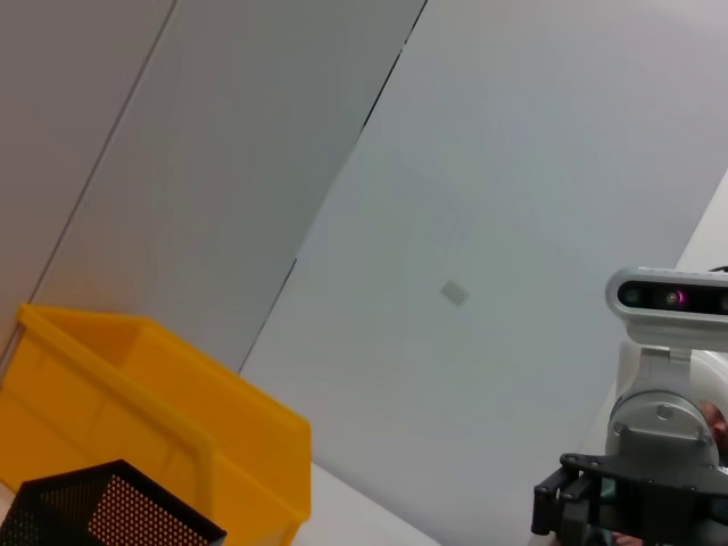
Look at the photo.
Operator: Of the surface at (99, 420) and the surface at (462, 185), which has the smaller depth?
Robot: surface at (99, 420)
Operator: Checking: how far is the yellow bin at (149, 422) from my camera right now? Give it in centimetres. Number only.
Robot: 44.0
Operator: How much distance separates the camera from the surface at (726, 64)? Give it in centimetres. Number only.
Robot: 74.4
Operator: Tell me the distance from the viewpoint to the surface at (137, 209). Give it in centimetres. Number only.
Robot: 54.4
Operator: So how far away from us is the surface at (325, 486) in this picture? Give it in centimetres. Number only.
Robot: 77.8
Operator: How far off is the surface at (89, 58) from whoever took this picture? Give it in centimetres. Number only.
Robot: 43.6
